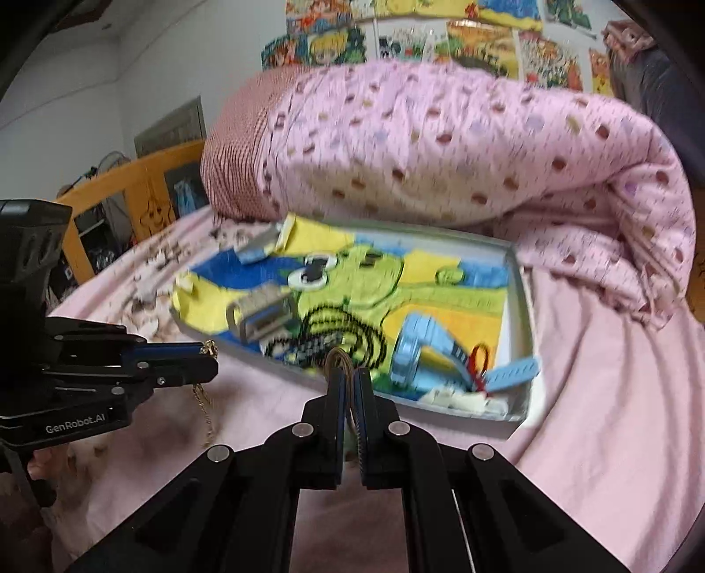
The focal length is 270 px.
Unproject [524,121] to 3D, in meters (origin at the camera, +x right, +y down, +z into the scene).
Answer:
(0.184, -0.193, 0.187)

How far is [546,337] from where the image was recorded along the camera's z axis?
0.686 ft

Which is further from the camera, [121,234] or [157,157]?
[121,234]

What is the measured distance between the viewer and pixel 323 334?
0.818 feet

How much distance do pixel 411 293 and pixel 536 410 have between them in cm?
17.5

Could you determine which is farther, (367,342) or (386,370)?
(367,342)

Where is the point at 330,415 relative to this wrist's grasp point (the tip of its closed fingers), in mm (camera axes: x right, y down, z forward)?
(-7, 1, -40)

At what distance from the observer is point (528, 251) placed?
12.02 inches

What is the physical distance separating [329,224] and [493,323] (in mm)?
270

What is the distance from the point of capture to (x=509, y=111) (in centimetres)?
19.6

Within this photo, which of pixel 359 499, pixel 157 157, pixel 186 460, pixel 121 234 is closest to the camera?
pixel 359 499

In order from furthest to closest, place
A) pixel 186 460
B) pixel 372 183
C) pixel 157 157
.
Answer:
pixel 157 157, pixel 372 183, pixel 186 460

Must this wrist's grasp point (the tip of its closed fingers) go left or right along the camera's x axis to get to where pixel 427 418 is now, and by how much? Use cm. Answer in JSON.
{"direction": "right", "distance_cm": 5.0}

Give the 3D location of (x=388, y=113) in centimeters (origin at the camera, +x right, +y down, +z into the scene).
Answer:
(5.3, -25.3, 28.5)

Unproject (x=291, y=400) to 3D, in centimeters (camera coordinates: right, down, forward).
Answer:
(-4.3, 7.1, 19.5)

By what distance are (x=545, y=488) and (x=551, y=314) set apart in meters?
0.188

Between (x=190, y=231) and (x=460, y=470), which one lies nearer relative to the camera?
(x=460, y=470)

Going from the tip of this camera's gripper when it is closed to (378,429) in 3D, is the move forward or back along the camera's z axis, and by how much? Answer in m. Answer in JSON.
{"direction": "back", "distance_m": 0.047}

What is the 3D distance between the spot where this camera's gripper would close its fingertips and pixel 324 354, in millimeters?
89

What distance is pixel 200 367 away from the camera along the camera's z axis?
0.471 ft

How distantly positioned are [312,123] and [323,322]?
322 millimetres

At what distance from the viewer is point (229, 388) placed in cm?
20.7

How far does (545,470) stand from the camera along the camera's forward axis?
114mm

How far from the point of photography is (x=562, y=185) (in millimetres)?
219

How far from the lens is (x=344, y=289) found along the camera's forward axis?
30.6 cm

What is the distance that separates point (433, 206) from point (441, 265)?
0.246ft

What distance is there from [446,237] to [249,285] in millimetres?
263
